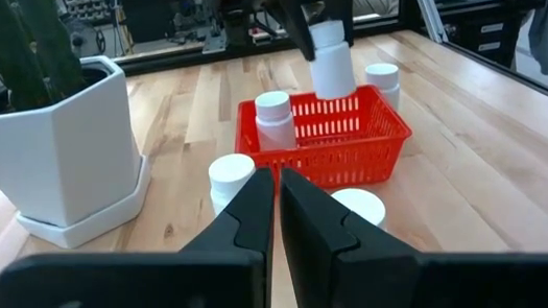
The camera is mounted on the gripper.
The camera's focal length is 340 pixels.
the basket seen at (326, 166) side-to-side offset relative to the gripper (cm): right 6.5
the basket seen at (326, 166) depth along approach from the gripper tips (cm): 18.8
